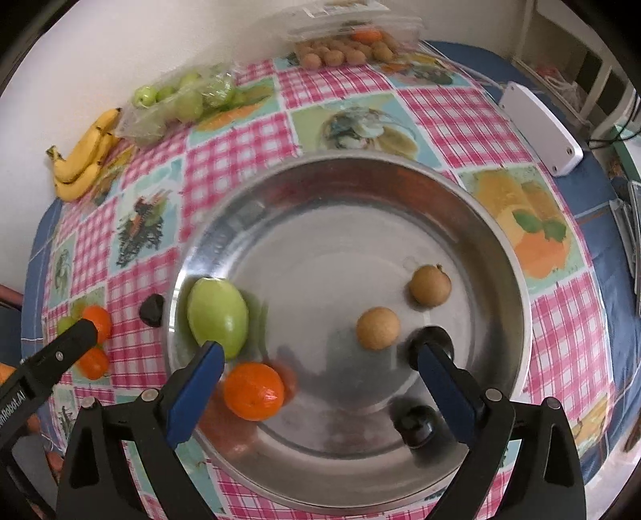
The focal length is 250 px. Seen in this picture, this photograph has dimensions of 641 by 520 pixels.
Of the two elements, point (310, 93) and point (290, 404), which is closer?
point (290, 404)

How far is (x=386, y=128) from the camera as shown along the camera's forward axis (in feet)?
0.633

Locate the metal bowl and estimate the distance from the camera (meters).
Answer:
[401,188], 0.154 meters

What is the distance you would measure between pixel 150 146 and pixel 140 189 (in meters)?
0.083

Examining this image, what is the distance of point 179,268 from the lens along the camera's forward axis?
0.149 meters

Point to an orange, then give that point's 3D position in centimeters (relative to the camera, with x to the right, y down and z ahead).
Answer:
(254, 390), at (-3.6, 6.4, 12.2)

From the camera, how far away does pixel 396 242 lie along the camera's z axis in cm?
16.2

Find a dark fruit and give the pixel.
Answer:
(433, 338)

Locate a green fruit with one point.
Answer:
(218,316)

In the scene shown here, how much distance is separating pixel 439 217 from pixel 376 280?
6.2cm

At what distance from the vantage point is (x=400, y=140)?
0.616 ft

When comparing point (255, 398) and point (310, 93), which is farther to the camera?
point (310, 93)

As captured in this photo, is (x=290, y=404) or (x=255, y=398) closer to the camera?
(x=255, y=398)

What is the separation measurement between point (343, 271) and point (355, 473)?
136mm

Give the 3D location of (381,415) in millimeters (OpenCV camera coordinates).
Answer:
(39, 89, 134)

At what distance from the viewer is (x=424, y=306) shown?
0.148 m

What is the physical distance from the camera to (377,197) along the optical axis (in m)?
0.165

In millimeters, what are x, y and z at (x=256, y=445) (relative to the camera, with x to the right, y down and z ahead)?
(-42, 113, 130)

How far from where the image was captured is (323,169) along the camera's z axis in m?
0.158

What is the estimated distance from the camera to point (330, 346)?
152 millimetres

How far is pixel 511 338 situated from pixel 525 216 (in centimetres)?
11.5
